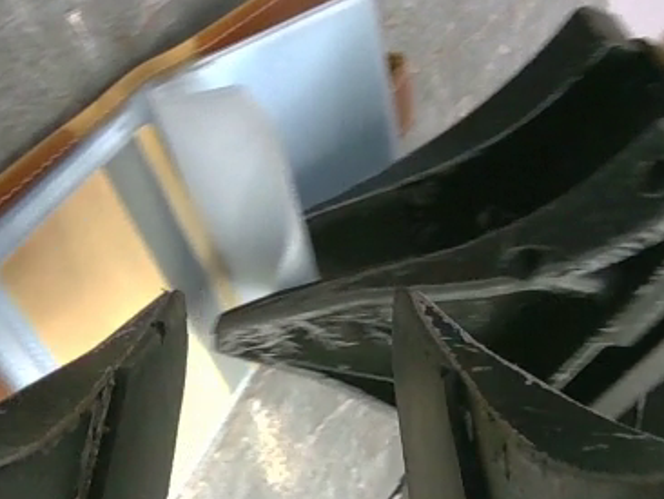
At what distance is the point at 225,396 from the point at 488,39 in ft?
0.803

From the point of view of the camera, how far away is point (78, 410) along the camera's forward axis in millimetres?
85

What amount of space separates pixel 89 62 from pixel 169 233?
0.046 meters

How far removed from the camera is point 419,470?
117mm

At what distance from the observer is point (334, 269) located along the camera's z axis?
0.203 meters

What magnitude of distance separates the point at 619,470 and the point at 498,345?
0.121 m

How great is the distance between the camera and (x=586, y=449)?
71mm

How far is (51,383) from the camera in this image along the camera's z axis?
9.4 centimetres

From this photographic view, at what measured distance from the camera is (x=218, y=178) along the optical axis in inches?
6.88

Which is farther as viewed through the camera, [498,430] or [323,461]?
[323,461]

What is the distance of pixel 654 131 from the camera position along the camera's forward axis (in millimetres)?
149

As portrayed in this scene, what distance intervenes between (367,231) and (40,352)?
9.0cm

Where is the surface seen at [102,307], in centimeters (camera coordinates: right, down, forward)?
(-5.3, 1.3, 16.3)

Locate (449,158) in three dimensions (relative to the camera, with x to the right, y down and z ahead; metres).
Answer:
(0.030, -0.024, 0.187)

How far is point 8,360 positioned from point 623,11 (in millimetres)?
594

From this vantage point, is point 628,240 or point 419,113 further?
point 419,113

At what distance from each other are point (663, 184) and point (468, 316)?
0.053 meters

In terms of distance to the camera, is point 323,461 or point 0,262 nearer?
point 0,262

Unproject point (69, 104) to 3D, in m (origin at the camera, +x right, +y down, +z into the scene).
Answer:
(-0.061, -0.034, 0.161)

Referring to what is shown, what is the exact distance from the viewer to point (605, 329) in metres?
0.161

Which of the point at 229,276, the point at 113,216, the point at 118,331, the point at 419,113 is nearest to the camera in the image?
the point at 118,331

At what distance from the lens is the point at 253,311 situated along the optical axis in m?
0.181

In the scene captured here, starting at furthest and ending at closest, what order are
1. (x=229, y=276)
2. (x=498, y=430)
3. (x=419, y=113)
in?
(x=419, y=113) > (x=229, y=276) > (x=498, y=430)
